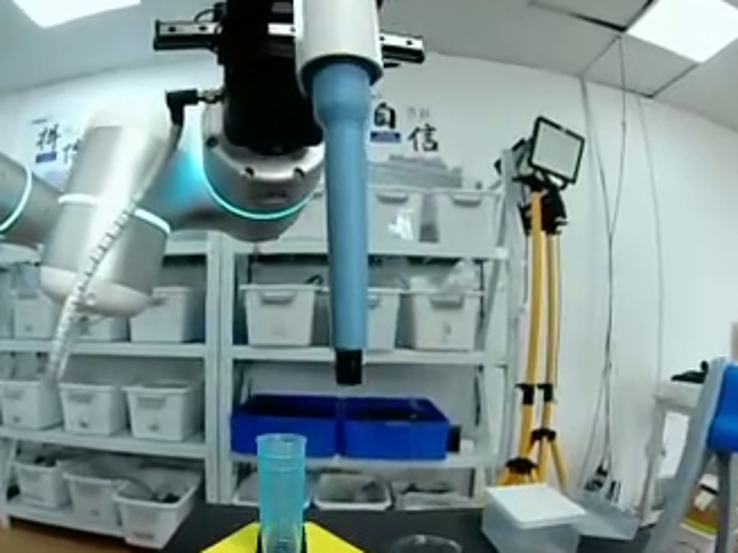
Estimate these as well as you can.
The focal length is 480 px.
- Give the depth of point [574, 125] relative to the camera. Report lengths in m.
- Around 2.607 metres.
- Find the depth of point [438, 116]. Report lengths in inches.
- Around 99.8 inches.
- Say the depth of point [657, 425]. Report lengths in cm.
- Around 220.7 centimetres.
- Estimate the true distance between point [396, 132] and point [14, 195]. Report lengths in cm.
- Around 221.2 centimetres.
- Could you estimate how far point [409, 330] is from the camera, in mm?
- Around 1860 millimetres.
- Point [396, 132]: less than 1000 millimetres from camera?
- No.
